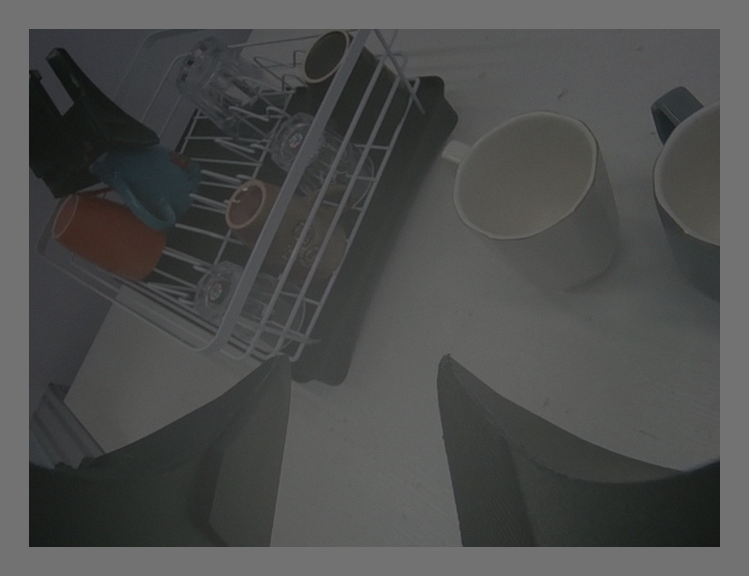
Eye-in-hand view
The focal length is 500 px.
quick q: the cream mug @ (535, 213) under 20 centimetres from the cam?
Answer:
No
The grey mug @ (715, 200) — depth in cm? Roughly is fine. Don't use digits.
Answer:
Twenty-seven centimetres
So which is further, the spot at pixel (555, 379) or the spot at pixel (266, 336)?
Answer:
The spot at pixel (266, 336)
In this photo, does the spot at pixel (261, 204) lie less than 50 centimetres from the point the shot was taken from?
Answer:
Yes
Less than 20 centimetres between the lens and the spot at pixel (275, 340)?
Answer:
No
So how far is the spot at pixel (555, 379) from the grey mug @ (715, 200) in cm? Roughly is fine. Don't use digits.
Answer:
Fourteen centimetres
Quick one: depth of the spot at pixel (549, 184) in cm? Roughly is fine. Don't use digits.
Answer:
Thirty-one centimetres
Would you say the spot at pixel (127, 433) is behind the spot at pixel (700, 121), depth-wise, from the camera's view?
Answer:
Yes
